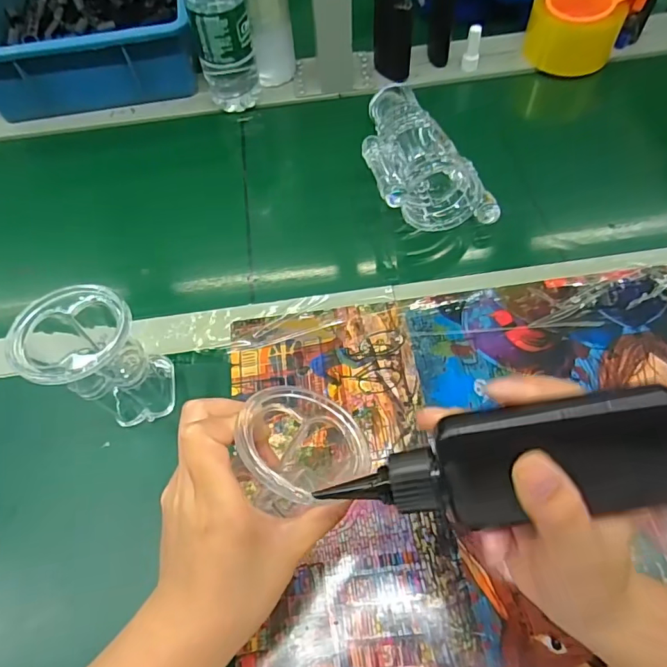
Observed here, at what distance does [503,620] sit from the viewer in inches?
12.54

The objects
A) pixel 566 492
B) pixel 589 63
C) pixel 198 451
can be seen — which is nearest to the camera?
pixel 566 492

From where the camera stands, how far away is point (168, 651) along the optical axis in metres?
0.237

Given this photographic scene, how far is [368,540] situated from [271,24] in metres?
0.559

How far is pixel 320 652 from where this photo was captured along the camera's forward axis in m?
0.314

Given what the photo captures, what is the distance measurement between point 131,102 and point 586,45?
1.836 ft

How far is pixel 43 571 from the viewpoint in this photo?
35.7 cm

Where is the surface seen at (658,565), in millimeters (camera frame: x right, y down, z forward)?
(219, 156, 329)

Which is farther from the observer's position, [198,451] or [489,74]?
[489,74]

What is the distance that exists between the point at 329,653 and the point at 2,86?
2.211ft

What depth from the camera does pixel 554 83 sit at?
65.0cm

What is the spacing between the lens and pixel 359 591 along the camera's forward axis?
33.1 cm

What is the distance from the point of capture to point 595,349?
411mm

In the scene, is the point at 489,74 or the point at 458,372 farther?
the point at 489,74

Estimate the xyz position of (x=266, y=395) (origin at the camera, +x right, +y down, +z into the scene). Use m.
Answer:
(-0.035, 0.033, 0.257)

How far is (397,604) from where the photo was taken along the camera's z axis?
12.83 inches

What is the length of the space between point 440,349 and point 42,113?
1.828 feet

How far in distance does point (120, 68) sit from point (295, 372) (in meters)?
0.430

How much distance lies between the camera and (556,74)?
2.059 feet

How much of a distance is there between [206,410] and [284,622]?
172 millimetres

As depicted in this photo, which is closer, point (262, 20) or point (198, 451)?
point (198, 451)

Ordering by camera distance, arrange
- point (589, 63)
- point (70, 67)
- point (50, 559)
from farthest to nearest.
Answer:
point (589, 63)
point (70, 67)
point (50, 559)

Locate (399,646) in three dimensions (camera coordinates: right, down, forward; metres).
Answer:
(0.043, 0.201, 0.313)
